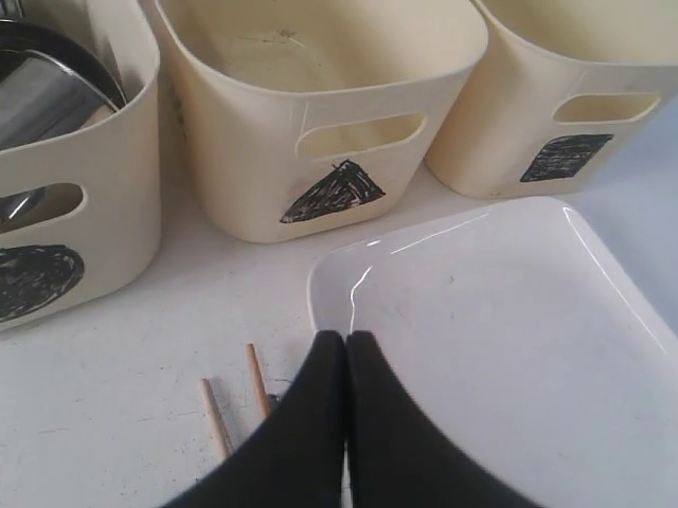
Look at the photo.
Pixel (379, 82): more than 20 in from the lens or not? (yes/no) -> No.
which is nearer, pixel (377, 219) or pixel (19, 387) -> Pixel (19, 387).
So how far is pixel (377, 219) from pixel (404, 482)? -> About 13.0 in.
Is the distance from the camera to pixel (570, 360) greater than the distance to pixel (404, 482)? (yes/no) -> Yes.
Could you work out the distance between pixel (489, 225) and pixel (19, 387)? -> About 12.6 in.
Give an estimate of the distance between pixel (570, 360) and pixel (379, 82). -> About 9.7 in.
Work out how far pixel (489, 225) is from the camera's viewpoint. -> About 15.6 in.
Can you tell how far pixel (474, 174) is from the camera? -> About 15.4 in.
